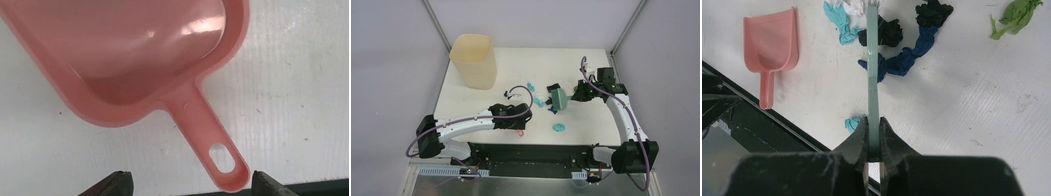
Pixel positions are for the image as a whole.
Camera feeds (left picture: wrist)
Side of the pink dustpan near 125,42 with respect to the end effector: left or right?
Left.
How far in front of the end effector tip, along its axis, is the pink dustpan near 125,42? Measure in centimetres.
About 10.9 cm.
